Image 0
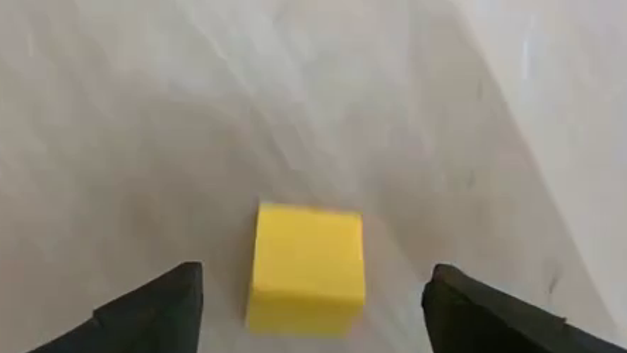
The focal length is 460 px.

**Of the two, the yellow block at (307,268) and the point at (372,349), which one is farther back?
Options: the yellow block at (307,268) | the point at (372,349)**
the point at (372,349)

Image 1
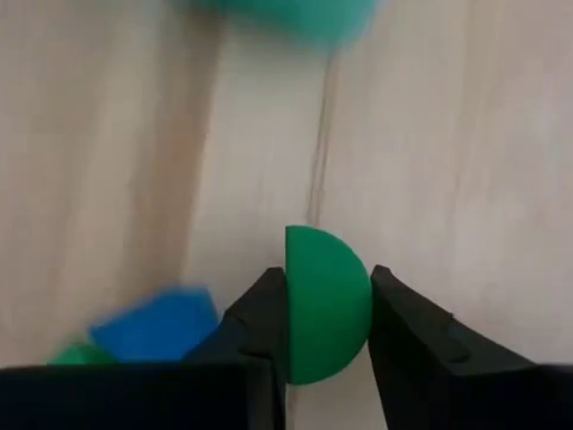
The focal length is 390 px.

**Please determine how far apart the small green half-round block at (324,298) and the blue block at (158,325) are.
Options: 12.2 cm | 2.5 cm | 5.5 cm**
5.5 cm

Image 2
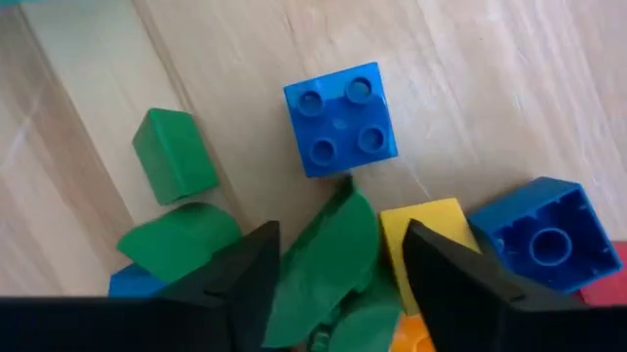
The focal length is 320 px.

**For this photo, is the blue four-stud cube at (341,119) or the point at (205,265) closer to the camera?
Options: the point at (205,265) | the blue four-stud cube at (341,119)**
the point at (205,265)

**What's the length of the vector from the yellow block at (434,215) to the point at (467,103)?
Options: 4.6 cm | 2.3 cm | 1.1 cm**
4.6 cm

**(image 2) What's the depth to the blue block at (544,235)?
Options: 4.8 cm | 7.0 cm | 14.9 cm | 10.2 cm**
10.2 cm

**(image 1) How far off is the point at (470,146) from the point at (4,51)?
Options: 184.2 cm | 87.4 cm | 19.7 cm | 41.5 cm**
19.7 cm

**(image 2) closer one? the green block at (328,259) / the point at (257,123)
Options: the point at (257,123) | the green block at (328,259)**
the green block at (328,259)

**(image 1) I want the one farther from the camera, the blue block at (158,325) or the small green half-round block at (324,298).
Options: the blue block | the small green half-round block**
the blue block

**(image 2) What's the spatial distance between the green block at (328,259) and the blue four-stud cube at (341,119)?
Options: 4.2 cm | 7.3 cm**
4.2 cm

